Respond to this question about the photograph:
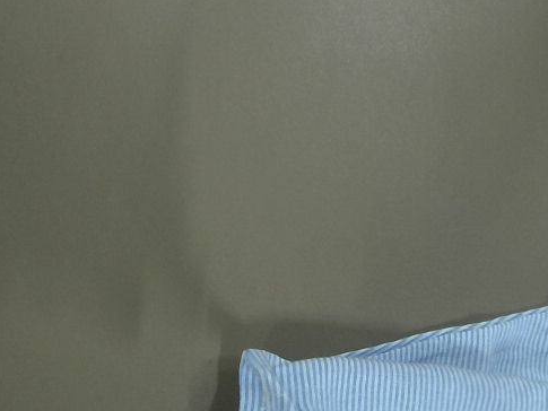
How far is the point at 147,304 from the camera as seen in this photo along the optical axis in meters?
0.206

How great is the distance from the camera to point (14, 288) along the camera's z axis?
0.633 feet

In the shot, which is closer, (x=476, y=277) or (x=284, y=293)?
(x=284, y=293)

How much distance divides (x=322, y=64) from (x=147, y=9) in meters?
0.080

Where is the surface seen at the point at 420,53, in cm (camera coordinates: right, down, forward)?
(7.0, -7.2, 25.2)

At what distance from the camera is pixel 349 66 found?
24.1cm

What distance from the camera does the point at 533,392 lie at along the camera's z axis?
0.228 m

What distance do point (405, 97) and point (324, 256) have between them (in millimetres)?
84

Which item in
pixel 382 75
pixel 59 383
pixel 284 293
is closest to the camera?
pixel 59 383

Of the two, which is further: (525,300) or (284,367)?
(525,300)

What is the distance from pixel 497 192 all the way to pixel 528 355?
0.256 feet

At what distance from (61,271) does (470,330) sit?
0.178 metres

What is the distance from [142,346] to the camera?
20.5 cm

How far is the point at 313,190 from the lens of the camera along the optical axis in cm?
23.1

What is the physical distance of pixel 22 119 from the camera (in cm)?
19.7

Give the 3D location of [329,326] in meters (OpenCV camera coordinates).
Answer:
(0.024, 0.052, 0.227)

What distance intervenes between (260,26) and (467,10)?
10.7 centimetres

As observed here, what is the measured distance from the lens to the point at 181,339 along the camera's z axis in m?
0.209

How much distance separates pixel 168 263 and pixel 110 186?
0.039 meters

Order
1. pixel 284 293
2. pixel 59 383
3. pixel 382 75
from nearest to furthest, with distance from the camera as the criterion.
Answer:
pixel 59 383, pixel 284 293, pixel 382 75

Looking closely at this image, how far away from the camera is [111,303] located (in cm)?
20.3

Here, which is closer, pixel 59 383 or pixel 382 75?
pixel 59 383

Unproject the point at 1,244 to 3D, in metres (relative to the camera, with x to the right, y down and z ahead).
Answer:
(-0.102, 0.015, 0.192)
